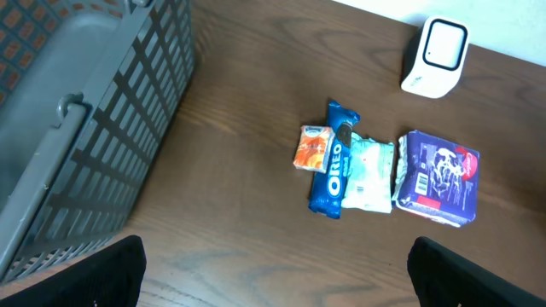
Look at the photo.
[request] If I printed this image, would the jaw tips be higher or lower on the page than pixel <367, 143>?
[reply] The jaw tips are lower in the image.
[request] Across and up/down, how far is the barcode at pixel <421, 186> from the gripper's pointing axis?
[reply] The alignment correction needed for the barcode at pixel <421, 186> in the gripper's frame is 227 millimetres right and 160 millimetres down.
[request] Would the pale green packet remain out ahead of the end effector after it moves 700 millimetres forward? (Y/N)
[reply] N
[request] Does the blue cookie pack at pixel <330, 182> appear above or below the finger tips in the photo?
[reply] In the photo, the blue cookie pack at pixel <330, 182> is above the finger tips.
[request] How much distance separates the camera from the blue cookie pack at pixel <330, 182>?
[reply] That's 438 millimetres.
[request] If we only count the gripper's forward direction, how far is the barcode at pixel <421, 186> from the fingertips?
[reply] About 290 millimetres, forward only.
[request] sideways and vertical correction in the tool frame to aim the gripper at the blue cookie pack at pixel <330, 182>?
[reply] The gripper should go 88 millimetres right and 161 millimetres down.
